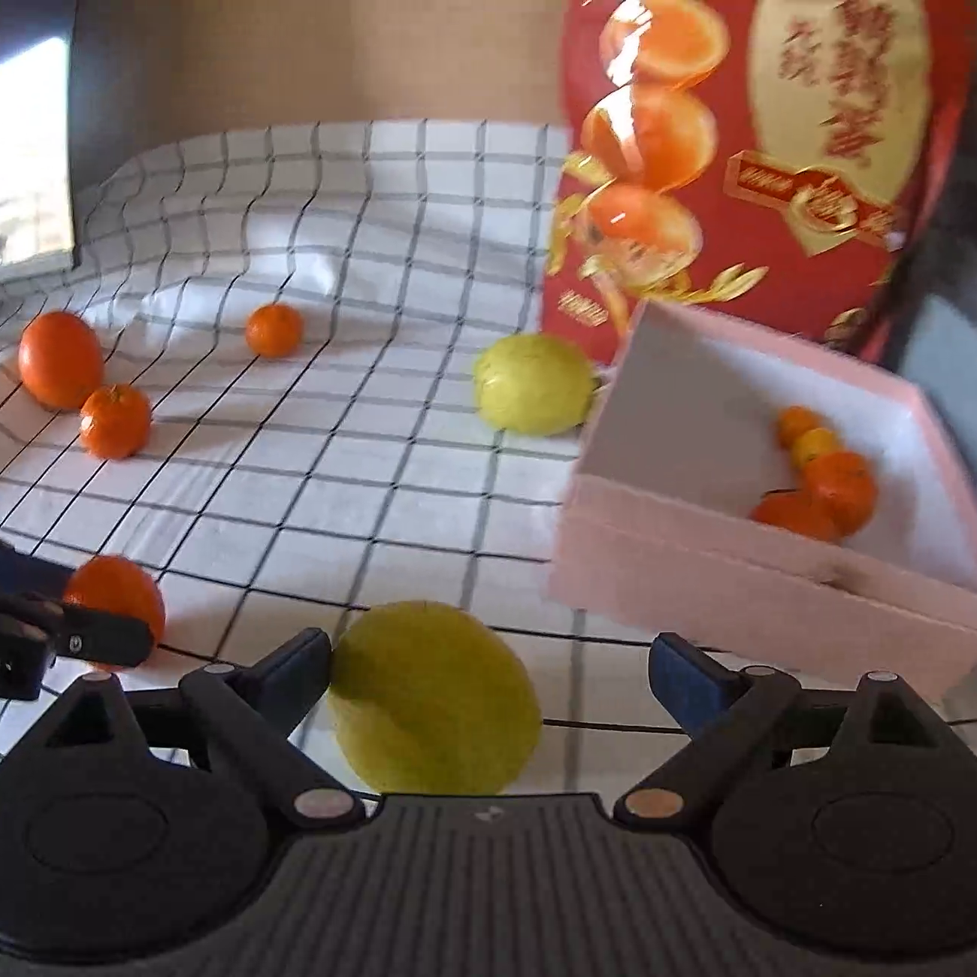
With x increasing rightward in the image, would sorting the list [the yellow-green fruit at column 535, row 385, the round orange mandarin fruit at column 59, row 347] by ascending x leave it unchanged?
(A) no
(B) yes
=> A
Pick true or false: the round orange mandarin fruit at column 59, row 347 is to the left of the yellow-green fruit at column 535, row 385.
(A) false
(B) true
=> B
